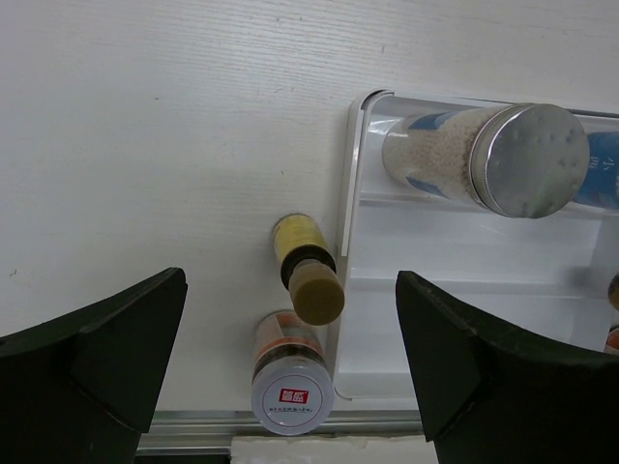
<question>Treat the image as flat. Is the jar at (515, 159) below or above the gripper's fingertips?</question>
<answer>above</answer>
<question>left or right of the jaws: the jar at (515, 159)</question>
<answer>right</answer>
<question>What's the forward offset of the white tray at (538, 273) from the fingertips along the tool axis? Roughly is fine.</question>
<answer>13 cm</answer>
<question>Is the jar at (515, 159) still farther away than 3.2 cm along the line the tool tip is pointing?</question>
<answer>yes</answer>
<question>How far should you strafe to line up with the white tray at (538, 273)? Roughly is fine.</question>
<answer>right by 24 cm</answer>
